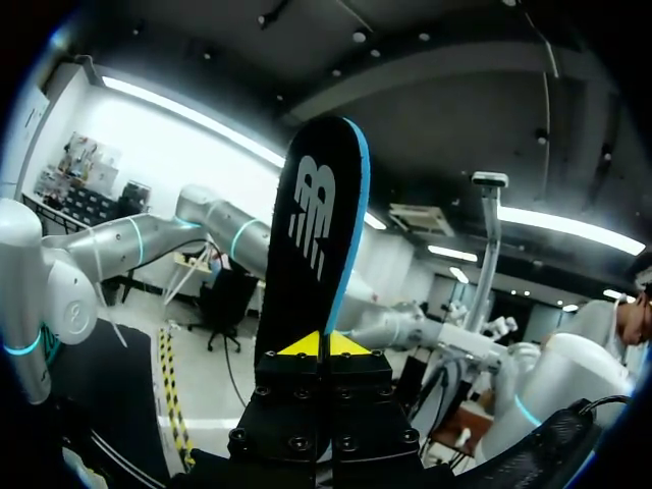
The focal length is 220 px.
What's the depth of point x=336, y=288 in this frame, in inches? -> The camera is 4.9 in from point x=336, y=288.
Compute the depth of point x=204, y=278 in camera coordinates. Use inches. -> Maybe 100.3 in.
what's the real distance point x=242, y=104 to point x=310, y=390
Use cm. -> ~330.9 cm
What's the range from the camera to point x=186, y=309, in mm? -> Somewhere near 2478 mm.
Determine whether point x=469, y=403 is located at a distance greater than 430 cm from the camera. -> No
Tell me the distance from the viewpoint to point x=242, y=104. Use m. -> 2.334 m, roughly.
